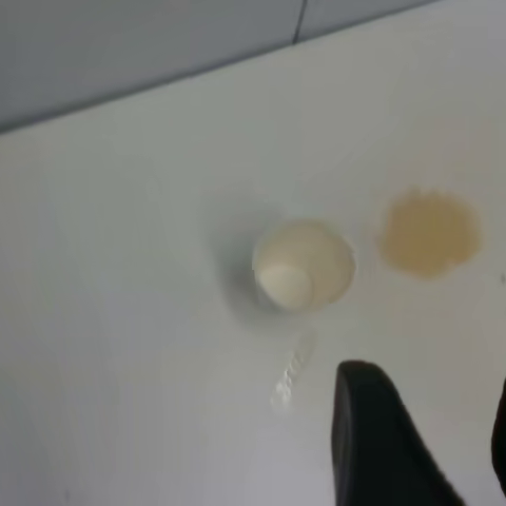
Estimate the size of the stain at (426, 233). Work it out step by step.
Real span ≈ 9.9 cm
Endpoints: (386, 223), (480, 248)
Apparent span = √((480 − 386)² + (248 − 223)²) = 97 px
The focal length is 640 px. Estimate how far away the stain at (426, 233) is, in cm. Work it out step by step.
Distance = focal length × real span / apparent span = 640 × 9.9 / 97 = 65.3 cm
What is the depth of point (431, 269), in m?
0.672
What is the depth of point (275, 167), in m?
0.703
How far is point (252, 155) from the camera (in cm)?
70.7
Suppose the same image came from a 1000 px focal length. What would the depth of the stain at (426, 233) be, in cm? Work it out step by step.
Distance = focal length × real span / apparent span = 1000 × 9.9 / 97 = 102.1 cm
